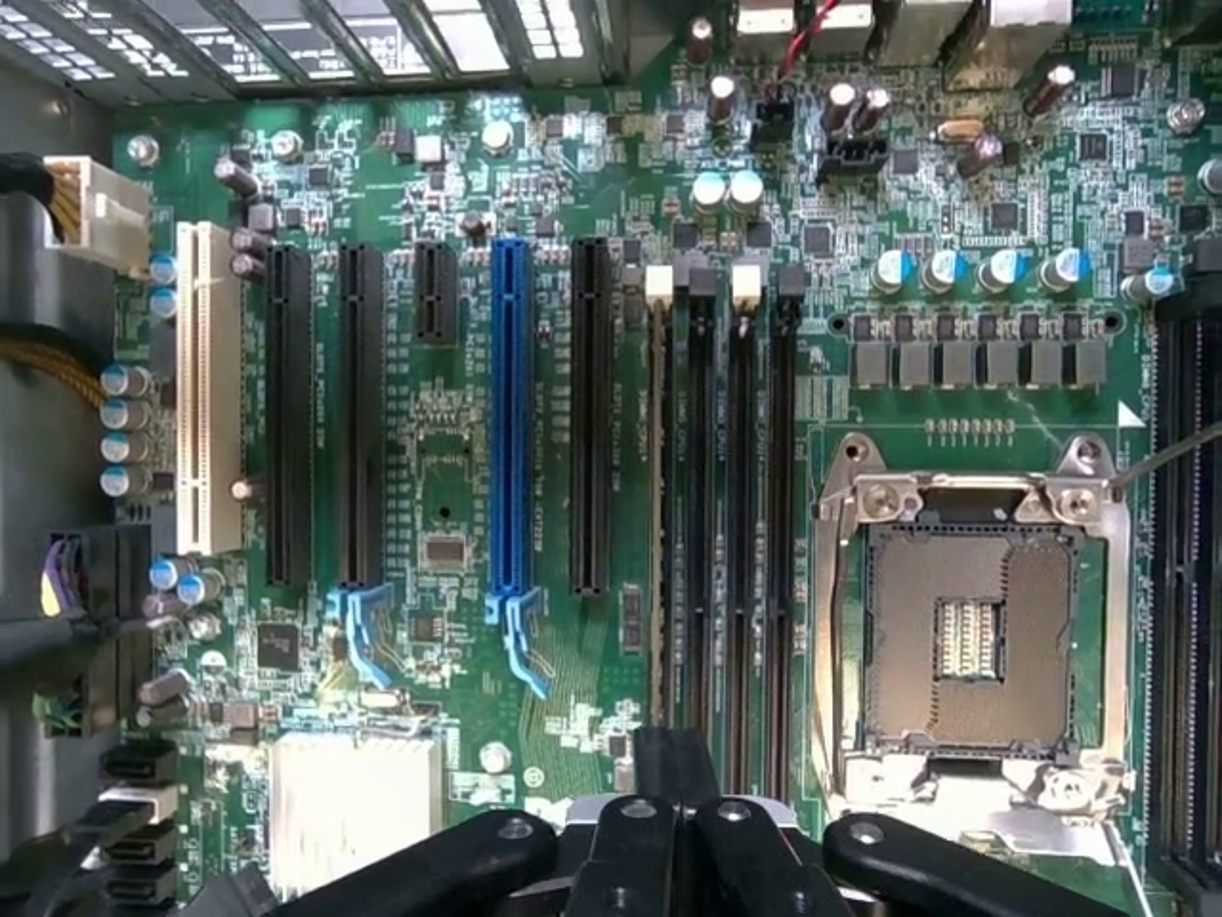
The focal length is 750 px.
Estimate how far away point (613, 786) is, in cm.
19.9
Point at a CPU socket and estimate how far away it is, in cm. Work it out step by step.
Position in the image: (974, 640)
Endpoints: (810, 649), (1127, 649)
Apparent size = 1127 - 810 = 317 px
True size ~ 7.8 cm
Distance from the camera = focal length * true size / apparent size = 750 * 7.8 / 317 = 18.5 cm
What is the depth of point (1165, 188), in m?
0.183
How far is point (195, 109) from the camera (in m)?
0.206
